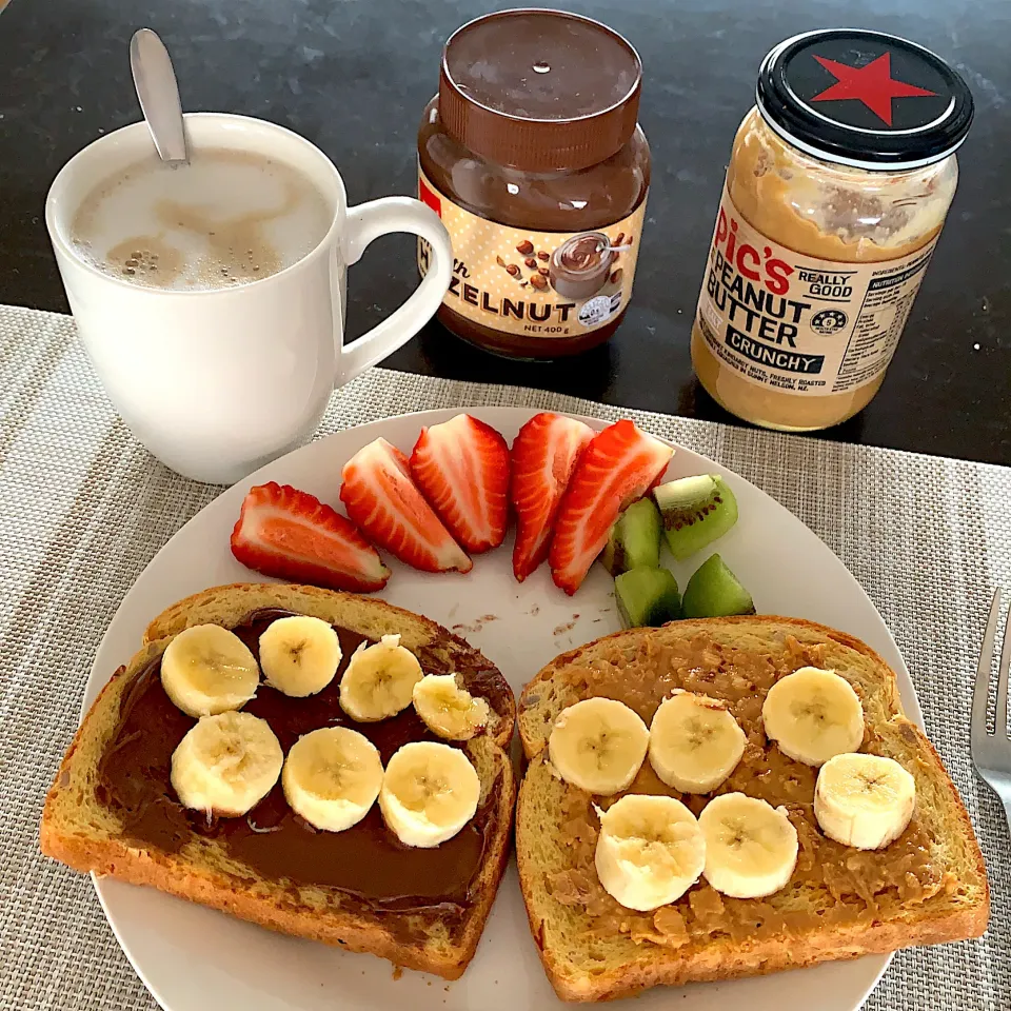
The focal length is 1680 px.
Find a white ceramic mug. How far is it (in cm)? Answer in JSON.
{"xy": [238, 334], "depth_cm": 51.1}
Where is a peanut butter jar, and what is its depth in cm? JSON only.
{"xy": [828, 225], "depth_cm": 53.8}
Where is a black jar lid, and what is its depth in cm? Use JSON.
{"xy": [864, 100], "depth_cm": 52.1}
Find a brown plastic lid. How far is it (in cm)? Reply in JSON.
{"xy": [540, 90], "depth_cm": 55.1}
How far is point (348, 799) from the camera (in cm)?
46.5
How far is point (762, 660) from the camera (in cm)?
50.7
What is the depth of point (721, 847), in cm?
46.2
